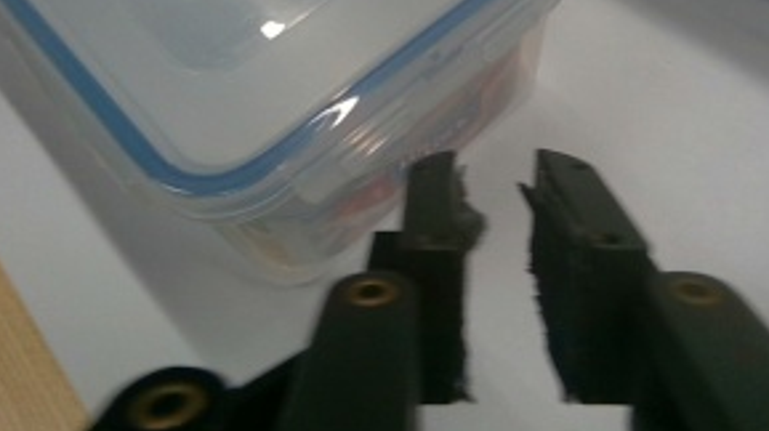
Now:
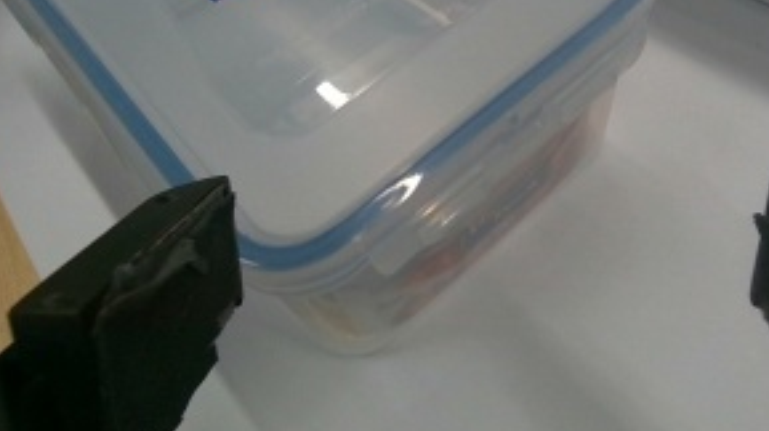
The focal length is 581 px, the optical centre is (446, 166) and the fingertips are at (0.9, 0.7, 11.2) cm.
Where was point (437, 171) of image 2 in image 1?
[359, 105]
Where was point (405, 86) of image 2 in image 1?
[335, 21]
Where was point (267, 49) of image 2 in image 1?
out of view
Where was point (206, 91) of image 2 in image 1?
[133, 25]
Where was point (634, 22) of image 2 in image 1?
out of view
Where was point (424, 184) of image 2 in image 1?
[346, 118]
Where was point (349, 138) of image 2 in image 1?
[276, 73]
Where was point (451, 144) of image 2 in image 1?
[373, 79]
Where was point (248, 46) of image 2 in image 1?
out of view
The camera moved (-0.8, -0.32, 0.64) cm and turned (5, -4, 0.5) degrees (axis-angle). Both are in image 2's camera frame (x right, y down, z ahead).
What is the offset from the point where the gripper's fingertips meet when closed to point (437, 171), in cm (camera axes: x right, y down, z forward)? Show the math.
Match in image 1: (359, 105)
Lens distortion: small
Corrected for the turn = (359, 105) rotated by (-5, 4, -0.5) degrees = (400, 157)
Disparity in x = 400 - 437 = -37 px
Pixels from centre = 400 - 446 = -46 px
Depth = (focal length * move right - pixels from centre * move ahead) / disparity = (581 * (-0.8) - (-46) * 0.64) / (-37) = (-464.8 - (-29.44)) / (-37) = -435.36 / (-37) = 11.8 cm
Right of the camera = (x - centre x) * depth / focal length = (437 - 446) * 11.8 / 581 = -0.2 cm
Down from the camera = (y - centre y) * depth / focal length = (171 - 166) * 11.8 / 581 = 0.1 cm
From the fingertips = (right, down, depth) - fingertips = (-0.2, 0.1, 11.8) - (0.9, 0.7, 11.2) = (-1.1, -0.6, 0.6) cm
If I closed now, would that point be between the fingertips? maybe
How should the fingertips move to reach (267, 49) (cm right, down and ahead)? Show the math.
Match in image 1: out of view, so can't triangulate
Depth ≈ 14.5 cm
Right of the camera = (x - centre x) * depth / focal length = (267 - 446) * 14.5 / 581 = -4.5 cm
Down from the camera = (y - centre y) * depth / focal length = (49 - 166) * 14.5 / 581 = -2.9 cm
From the fingertips = (right, down, depth) - fingertips = (-4.5, -2.9, 14.5) - (0.9, 0.7, 11.2) = (-5.4, -3.6, 3.3) cm
If I closed now, would that point be between the fingertips? no
